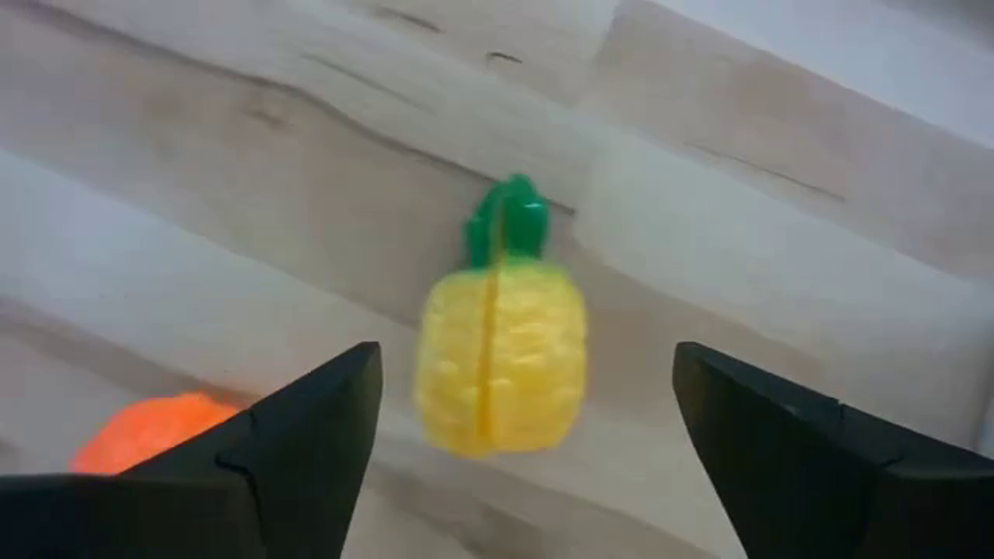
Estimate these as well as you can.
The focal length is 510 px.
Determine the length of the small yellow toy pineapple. 3.0 inches
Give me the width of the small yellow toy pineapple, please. 1.7 inches
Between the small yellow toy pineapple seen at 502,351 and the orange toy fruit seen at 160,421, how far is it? 3.9 inches
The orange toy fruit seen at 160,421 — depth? 5.5 inches
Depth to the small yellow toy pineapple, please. 4.9 inches
